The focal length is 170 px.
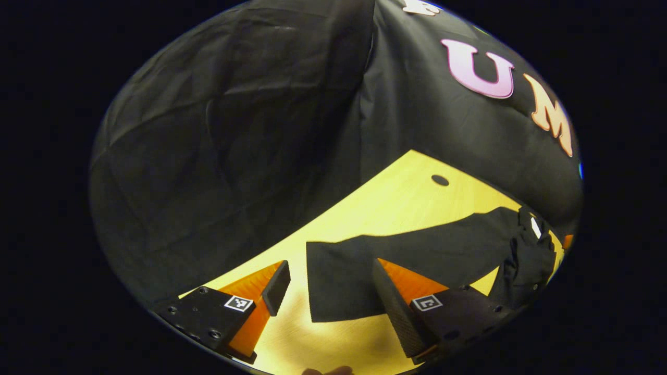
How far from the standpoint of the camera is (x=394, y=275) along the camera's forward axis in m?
0.101

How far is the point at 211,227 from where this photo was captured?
33.0 cm

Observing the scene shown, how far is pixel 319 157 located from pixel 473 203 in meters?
0.516

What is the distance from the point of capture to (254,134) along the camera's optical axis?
0.348 metres

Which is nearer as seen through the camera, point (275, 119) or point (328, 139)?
point (275, 119)

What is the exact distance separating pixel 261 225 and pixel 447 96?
2.707 ft

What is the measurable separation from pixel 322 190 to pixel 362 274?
0.547 metres

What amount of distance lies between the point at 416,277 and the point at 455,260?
136mm

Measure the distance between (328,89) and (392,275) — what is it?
1.906 feet

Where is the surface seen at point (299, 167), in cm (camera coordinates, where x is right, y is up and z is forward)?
(-11.0, 8.3, 53.1)

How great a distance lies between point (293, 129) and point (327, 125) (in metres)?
0.160

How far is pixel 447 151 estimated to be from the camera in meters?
0.517

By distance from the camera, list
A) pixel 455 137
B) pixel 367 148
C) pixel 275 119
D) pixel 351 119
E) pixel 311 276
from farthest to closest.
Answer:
pixel 367 148 → pixel 351 119 → pixel 455 137 → pixel 275 119 → pixel 311 276

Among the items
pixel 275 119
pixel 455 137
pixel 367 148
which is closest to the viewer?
pixel 275 119

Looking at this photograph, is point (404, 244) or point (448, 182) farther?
point (448, 182)

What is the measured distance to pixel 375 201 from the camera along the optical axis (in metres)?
0.269

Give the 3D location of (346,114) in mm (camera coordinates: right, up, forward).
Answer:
(55, 348, 607)

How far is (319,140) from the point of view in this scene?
0.554 m

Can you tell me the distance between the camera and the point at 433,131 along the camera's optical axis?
0.518 m

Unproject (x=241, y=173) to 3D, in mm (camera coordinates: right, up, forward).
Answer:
(-228, 46, 361)

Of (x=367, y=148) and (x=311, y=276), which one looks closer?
(x=311, y=276)

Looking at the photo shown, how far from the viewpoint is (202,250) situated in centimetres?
31.8

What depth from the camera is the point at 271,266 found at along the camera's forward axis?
116 mm
